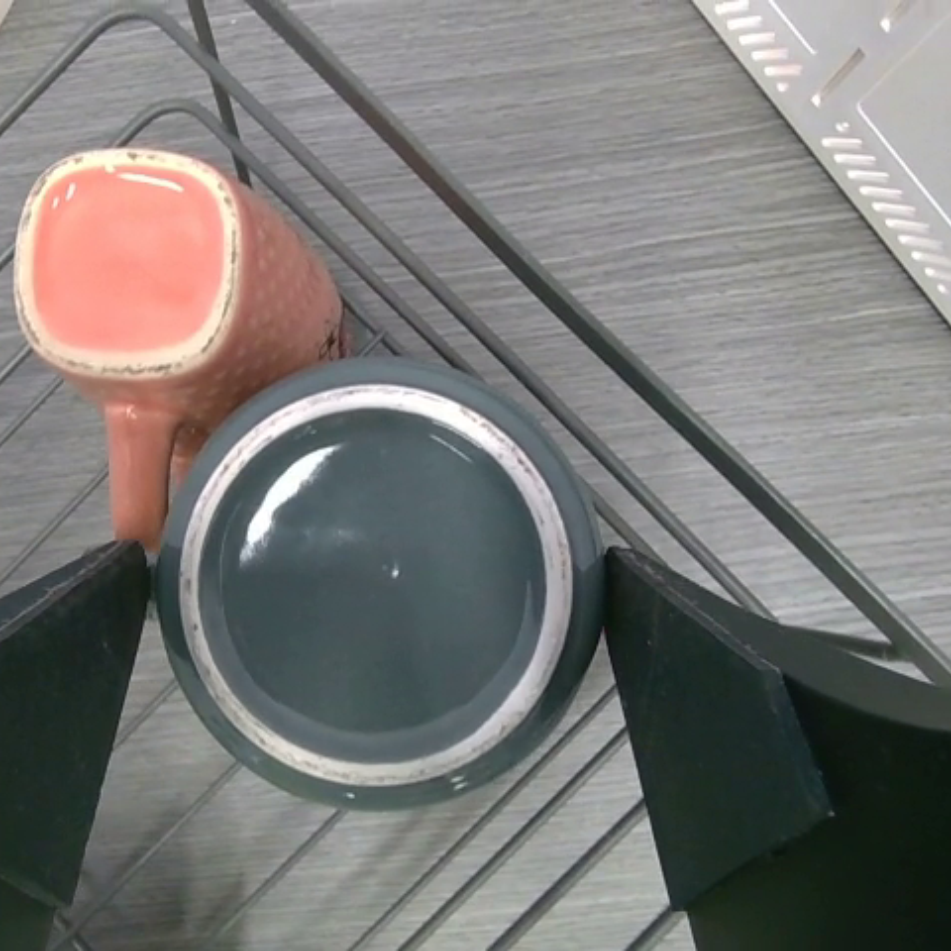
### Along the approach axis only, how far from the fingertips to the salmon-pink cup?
Along where the gripper points, the separation between its tips and the salmon-pink cup is 3.4 cm.

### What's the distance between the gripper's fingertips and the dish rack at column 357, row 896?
The dish rack lies roughly 14.7 cm from the fingertips.

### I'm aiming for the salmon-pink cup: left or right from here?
To line up with the salmon-pink cup, the gripper must shift left.

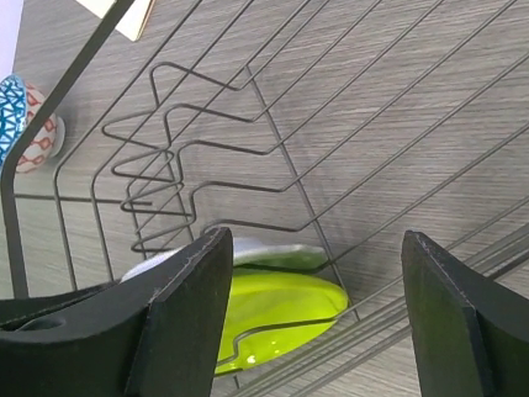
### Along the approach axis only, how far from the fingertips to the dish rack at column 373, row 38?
Along where the gripper points, the separation between its tips and the dish rack is 19.8 cm.

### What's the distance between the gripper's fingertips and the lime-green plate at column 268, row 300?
The lime-green plate lies roughly 10.2 cm from the fingertips.

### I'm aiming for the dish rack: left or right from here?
To line up with the dish rack, the gripper must shift right.

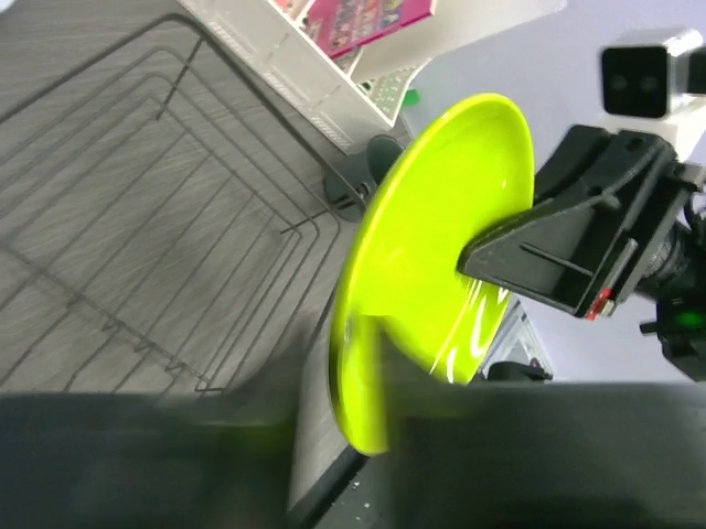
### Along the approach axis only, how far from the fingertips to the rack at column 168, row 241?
Along where the gripper points, the separation between its tips and the rack at column 168, row 241 is 20.3 cm.

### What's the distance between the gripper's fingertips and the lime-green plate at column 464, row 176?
The lime-green plate lies roughly 8.3 cm from the fingertips.

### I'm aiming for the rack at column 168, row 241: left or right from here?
To line up with the rack at column 168, row 241, the gripper must shift left.

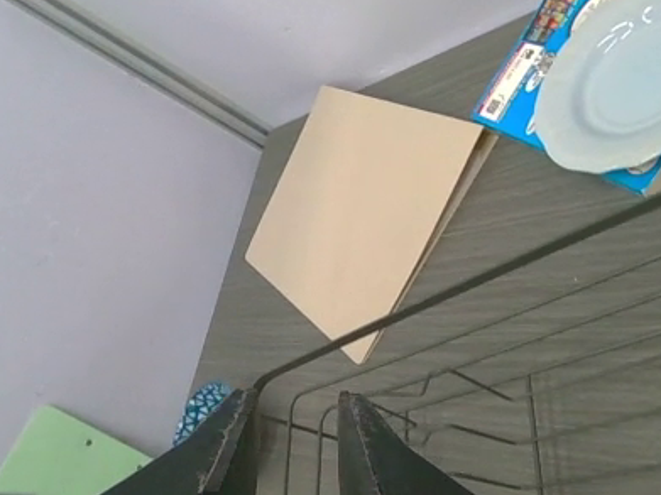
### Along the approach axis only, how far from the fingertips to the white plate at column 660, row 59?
Along where the gripper points, the separation between its tips and the white plate is 32.9 cm.

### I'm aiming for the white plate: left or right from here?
To line up with the white plate, the gripper must shift right.

